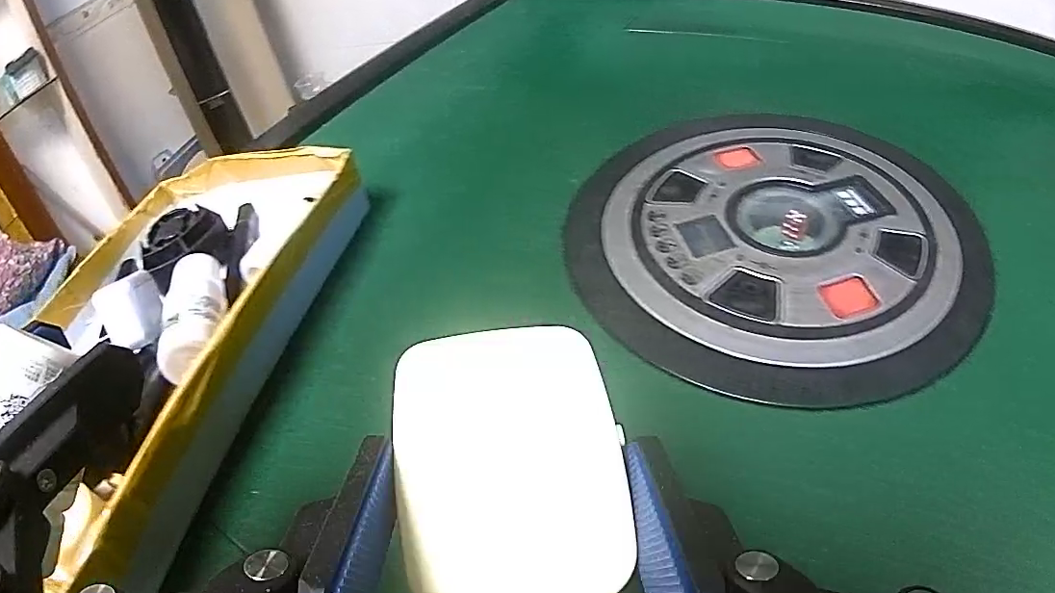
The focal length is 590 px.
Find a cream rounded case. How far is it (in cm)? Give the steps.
Pixel: (510, 470)
Edge pixels: (394, 490), (625, 462)
Size in the image = sqrt((625 - 394)^2 + (490 - 462)^2) = 233 px
Real size: about 4.4 cm
Depth = focal length * real size / size in the image = 590 * 4.4 / 233 = 11.1 cm
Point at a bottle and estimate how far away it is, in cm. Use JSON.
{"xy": [7, 384], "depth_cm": 9.3}
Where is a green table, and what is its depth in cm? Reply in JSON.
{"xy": [885, 519], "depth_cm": 15.8}
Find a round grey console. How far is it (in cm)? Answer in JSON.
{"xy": [779, 249], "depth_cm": 25.7}
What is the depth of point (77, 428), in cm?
9.0
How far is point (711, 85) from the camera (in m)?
0.397
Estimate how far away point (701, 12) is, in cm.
51.6
